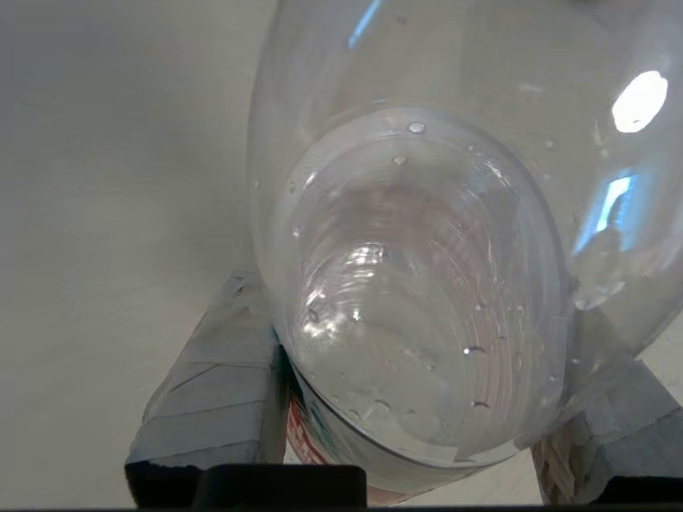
**Estimate depth: point (x=62, y=358).**
About 245 mm from the camera.

**Judging from the image, how far is point (x=23, y=11) from point (x=62, y=358)?**
I'd say 267 mm.

**Tell me how far it is between point (x=83, y=31) and point (x=101, y=161).**
It's about 122 mm.

**What's the z-distance of point (x=23, y=11) from the camera?**
Estimated at 353 mm.

**Along the viewing direction, how far away is point (x=83, y=31)?**
I'd estimate 356 mm.

**So how far away from us is point (x=149, y=118) in this picture?**
Estimated at 328 mm.

**Less than 500 mm between the lens and point (x=47, y=84)?**
Yes.

